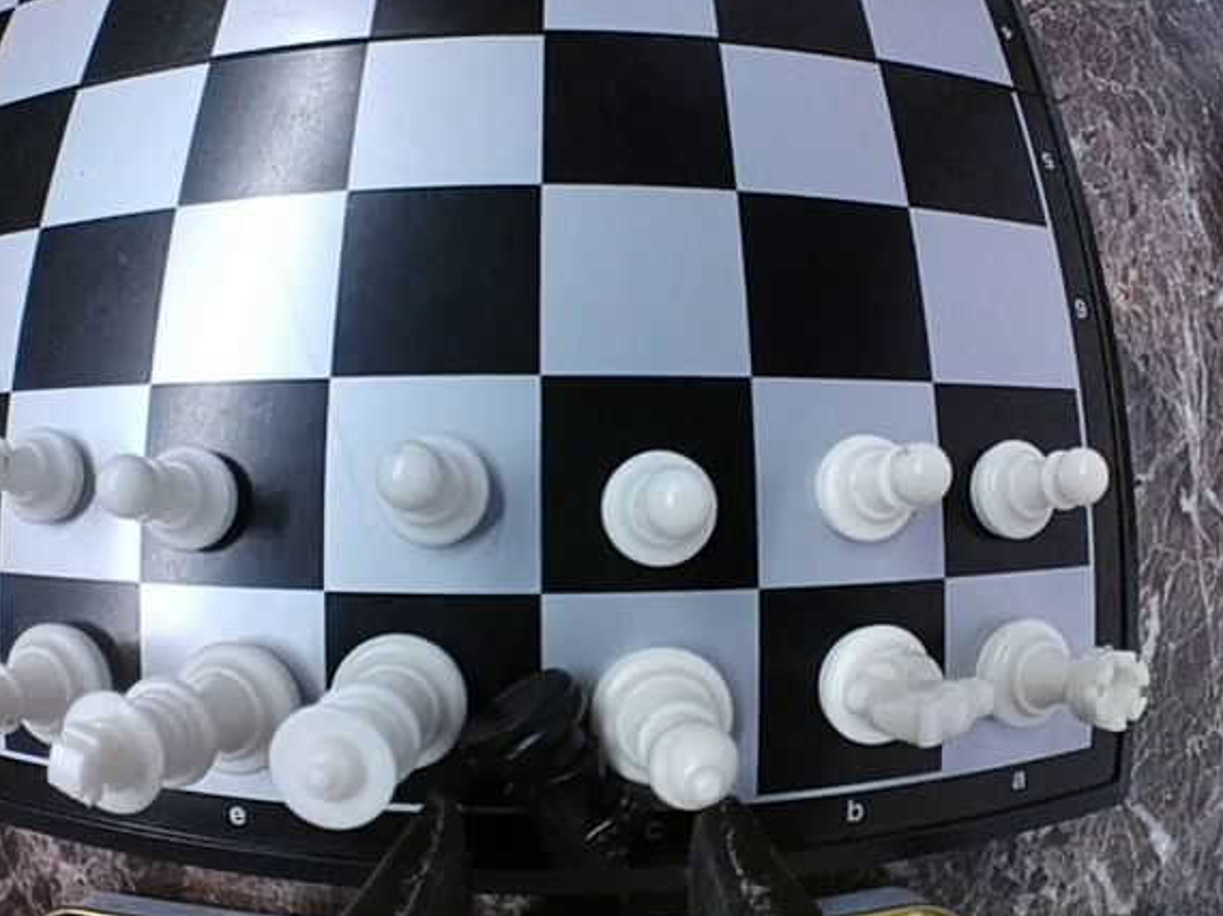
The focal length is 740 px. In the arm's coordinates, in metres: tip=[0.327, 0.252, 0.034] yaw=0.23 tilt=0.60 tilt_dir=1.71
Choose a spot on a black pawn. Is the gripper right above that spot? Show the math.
Black pawn: pixel (528, 736)
Where the gripper would land: (581, 832)
Error right in the picture ≈ -0.007 m
Error up in the picture ≈ 0.017 m
Picture right, in the arm's axes = (cos(yaw), sin(yaw)) = (cos(0.23), sin(0.23)) = (0.974, 0.228)
Picture up, in the arm's axes = (-sin(yaw), cos(yaw)) = (-0.228, 0.974)
Move = error right × picture right + error up × picture up = -0.007 × (0.974, 0.228) + 0.017 × (-0.228, 0.974) = (-0.011, 0.015) m
Target = tip + move = (0.327, 0.252) + (-0.011, 0.015) = (0.316, 0.267) m
Length of the move = √((-0.011)² + 0.015²) = 0.019 m
Lined up (within 0.02 m)? 0.019 < 0.02, so yes
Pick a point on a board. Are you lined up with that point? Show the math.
Board: pixel (290, 209)
Where the gripper would land: (581, 832)
Error right in the picture ≈ -0.047 m
Error up in the picture ≈ 0.094 m
Picture right, in the arm's axes = (cos(yaw), sin(yaw)) = (cos(0.23), sin(0.23)) = (0.974, 0.228)
Picture up, in the arm's axes = (-sin(yaw), cos(yaw)) = (-0.228, 0.974)
Move = error right × picture right + error up × picture up = -0.047 × (0.974, 0.228) + 0.094 × (-0.228, 0.974) = (-0.067, 0.081) m
Target = tip + move = (0.327, 0.252) + (-0.067, 0.081) = (0.260, 0.333) m
Length of the move = √((-0.067)² + 0.081²) = 0.105 m
Lined up (within 0.02 m)? 0.105 ≥ 0.02, so no
